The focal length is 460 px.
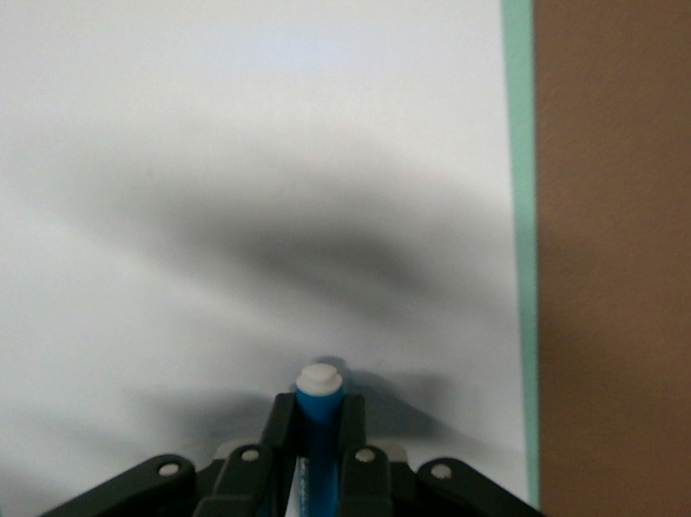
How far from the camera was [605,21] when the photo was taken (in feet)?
0.49

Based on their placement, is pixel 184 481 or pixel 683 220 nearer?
pixel 184 481

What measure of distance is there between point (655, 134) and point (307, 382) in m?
0.15

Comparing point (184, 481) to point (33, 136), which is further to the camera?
point (33, 136)

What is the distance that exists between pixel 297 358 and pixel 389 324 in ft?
0.12

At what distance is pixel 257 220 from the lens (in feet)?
0.53

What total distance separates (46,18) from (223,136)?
7.0 centimetres

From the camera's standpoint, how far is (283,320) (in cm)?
16.8

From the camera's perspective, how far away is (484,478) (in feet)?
0.35

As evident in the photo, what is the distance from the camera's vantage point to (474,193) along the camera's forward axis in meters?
0.16

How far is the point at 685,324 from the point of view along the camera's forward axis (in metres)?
0.17

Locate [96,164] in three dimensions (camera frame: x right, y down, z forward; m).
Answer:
(-0.088, -0.033, 0.161)

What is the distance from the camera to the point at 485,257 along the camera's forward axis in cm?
16.3

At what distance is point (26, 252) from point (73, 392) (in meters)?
0.06

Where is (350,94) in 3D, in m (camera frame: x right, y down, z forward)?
(0.002, -0.056, 0.155)

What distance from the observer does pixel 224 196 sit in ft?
0.53

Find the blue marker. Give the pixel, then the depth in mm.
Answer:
(321, 412), 149 mm

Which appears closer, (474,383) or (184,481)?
(184,481)
